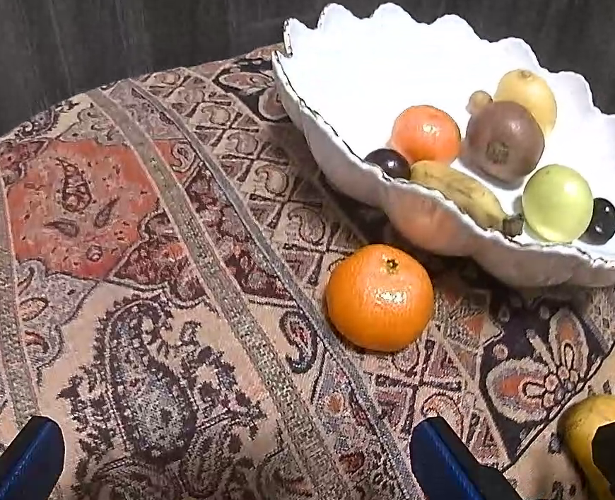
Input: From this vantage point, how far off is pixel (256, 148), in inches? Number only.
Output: 11.1
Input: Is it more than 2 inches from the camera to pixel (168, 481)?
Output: Yes
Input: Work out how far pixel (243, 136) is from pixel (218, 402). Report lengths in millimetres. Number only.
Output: 187
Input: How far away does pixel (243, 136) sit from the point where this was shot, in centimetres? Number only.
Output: 28.9
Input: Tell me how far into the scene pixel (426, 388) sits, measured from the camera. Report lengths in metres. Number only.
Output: 0.184
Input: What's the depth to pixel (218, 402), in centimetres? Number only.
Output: 16.5
